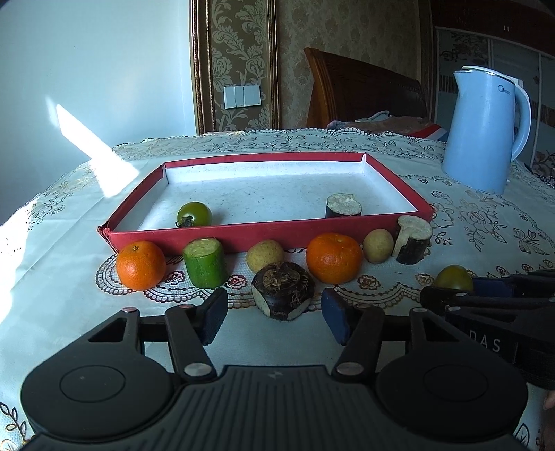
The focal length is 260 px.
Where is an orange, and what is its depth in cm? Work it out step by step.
Pixel: (334, 256)
Edges: (306, 254), (361, 263)
Span in the image = √((361 − 306)² + (263 − 254)²) = 56 px
True span ≈ 4.3 cm
Depth = focal length × true span ÷ span in the image = 260 × 4.3 ÷ 56 = 20.0 cm
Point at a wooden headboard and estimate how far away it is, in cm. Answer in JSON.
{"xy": [349, 90], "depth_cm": 127.1}
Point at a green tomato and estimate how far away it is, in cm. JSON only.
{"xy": [193, 213], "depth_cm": 23.6}
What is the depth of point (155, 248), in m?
0.193
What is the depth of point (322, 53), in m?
1.124
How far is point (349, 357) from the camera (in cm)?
6.5
